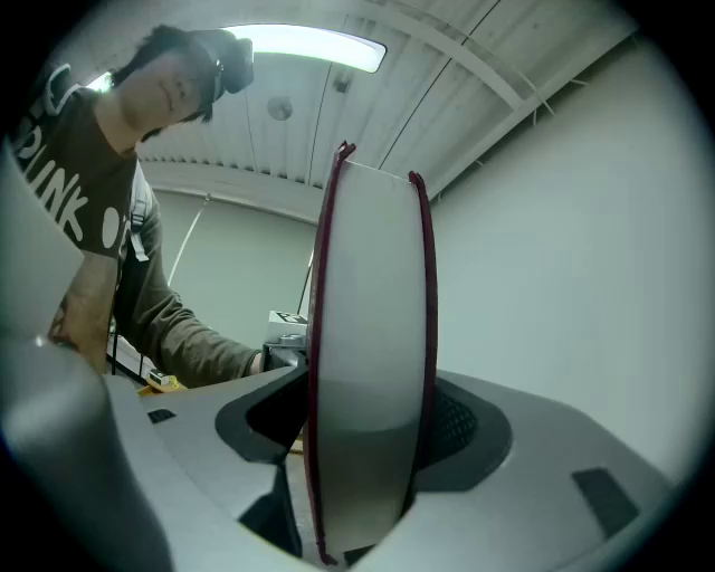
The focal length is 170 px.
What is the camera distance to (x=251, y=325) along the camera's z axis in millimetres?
1615

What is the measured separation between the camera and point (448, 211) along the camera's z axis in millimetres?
1420

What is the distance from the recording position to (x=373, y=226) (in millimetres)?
87

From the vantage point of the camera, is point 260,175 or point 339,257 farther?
point 260,175

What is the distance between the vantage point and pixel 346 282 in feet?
0.258

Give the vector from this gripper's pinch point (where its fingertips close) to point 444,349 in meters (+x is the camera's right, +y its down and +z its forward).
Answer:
(0.655, 0.439, 1.049)

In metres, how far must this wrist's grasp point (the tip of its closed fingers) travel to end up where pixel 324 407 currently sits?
0.039

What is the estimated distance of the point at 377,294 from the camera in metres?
0.079

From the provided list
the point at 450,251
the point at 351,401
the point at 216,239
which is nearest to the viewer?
the point at 351,401

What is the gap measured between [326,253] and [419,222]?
0.057 m

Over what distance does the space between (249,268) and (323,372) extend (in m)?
2.062

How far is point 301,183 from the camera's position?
182.0 cm

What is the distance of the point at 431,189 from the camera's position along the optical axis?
4.649 feet

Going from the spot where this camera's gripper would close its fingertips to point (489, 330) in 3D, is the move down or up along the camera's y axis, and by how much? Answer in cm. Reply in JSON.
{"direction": "down", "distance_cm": 22.4}

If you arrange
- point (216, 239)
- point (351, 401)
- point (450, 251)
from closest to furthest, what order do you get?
point (351, 401)
point (450, 251)
point (216, 239)

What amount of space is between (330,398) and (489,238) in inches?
52.70

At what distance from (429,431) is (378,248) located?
105 millimetres

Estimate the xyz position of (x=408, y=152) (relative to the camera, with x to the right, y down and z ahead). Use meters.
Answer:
(0.452, -1.198, 1.274)

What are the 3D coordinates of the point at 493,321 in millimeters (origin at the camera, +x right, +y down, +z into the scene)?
(806, 222, 844)

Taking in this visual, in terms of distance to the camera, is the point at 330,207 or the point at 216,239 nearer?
the point at 330,207

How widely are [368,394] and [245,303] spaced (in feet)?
6.589

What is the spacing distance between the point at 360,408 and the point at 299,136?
6.363 ft

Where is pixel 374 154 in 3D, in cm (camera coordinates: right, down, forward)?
(15.4, -122.9, 136.9)

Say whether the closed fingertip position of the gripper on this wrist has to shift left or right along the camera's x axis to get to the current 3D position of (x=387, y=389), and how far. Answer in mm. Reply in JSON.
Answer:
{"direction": "right", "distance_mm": 21}

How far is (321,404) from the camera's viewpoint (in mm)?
68

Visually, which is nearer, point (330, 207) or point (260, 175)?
point (330, 207)

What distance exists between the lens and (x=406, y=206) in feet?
0.307
